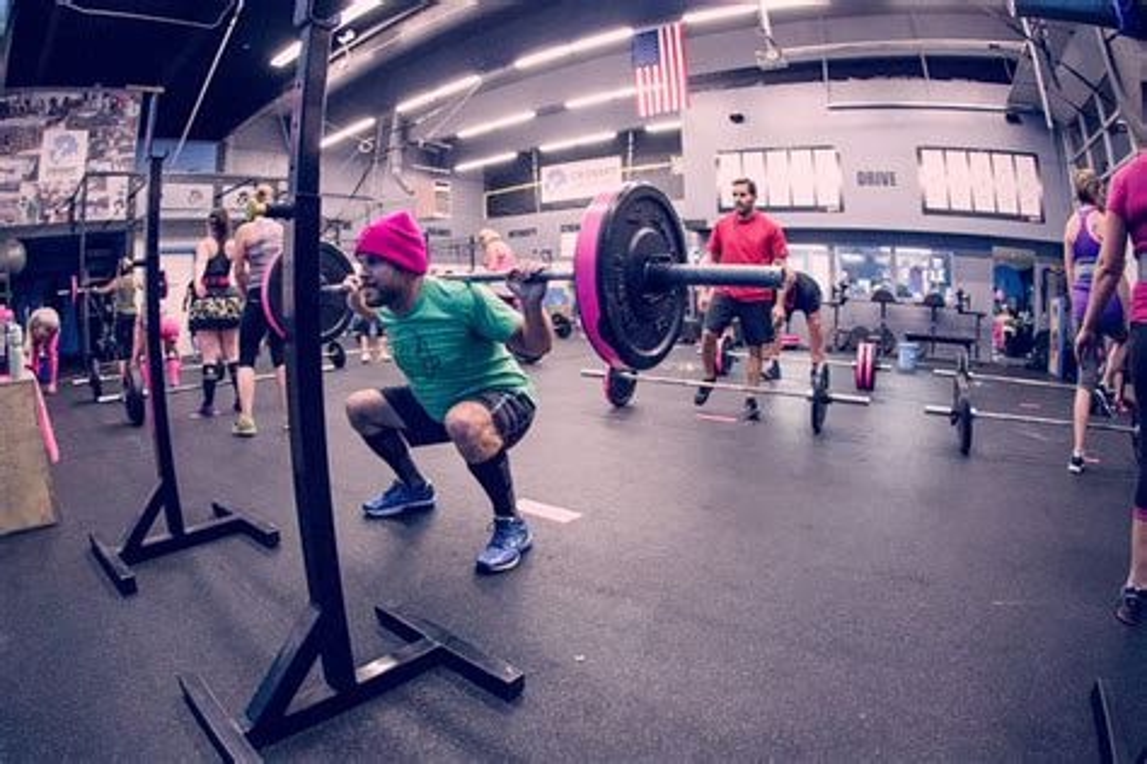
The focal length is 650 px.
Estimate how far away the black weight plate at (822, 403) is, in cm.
319.9
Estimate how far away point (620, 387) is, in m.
3.826
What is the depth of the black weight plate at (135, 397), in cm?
354.6
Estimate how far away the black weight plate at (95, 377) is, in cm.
456.2
